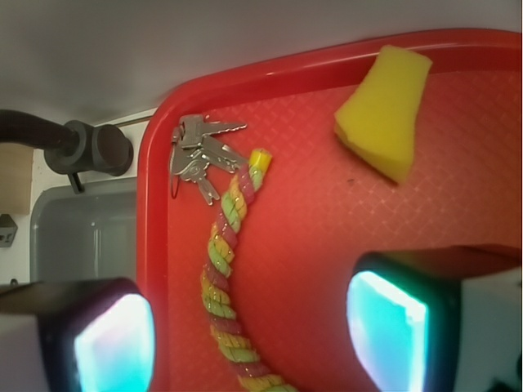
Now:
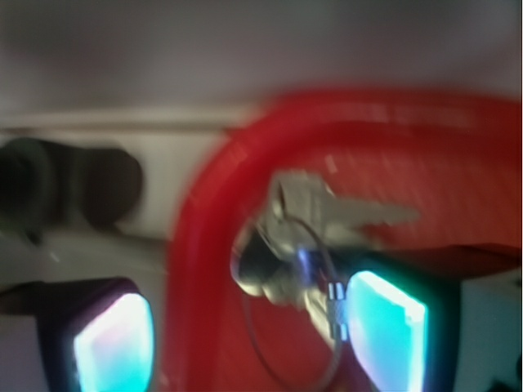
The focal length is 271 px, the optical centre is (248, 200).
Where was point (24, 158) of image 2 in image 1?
[75, 130]
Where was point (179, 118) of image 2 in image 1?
[144, 114]
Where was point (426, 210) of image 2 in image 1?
[245, 125]
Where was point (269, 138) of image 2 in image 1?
[172, 108]
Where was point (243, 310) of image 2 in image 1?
[175, 195]
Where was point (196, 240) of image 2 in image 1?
[147, 158]
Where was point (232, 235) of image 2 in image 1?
[167, 159]
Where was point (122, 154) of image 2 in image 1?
[118, 132]
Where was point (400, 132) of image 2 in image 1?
[222, 93]
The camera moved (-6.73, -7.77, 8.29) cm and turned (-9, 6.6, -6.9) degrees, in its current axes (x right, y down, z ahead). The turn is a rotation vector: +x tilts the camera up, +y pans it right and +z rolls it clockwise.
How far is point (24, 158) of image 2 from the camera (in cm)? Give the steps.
Same point in image 1: (75, 130)
Lens distortion: too large to triangulate
Depth by eye ≈ 7.1 cm
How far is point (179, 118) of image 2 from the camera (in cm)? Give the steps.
Same point in image 1: (144, 114)
Lens distortion: small
With the camera's turn undone = (144, 114) rotated by (9, -6.6, 6.9) degrees = (113, 42)
Shift in y = 42 - 118 = -76 px
Pixels from centre = 42 - 200 = -158 px
Depth = (focal length * move down - pixels from centre * move ahead) / shift = (271 * (-7.77) - (-158) * 8.29) / (-76) = (-2105.67 - (-1309.82)) / (-76) = -795.85 / (-76) = 10.5 cm
